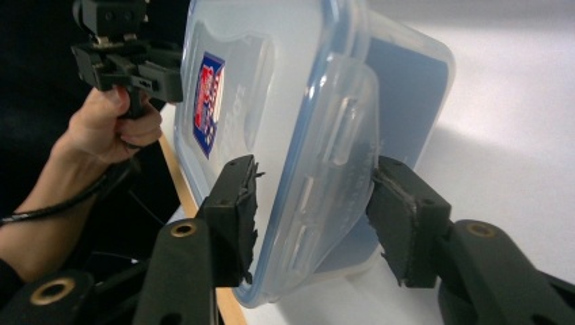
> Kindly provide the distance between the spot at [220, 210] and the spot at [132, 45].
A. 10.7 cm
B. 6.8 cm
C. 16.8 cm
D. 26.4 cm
D.
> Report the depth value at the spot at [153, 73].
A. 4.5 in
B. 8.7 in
B.
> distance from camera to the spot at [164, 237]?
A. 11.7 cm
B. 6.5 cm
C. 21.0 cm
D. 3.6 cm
B.
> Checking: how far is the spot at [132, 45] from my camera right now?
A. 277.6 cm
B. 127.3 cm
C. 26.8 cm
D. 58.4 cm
C.
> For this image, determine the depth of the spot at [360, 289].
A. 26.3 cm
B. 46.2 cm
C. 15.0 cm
C.
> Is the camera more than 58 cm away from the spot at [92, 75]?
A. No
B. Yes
A.
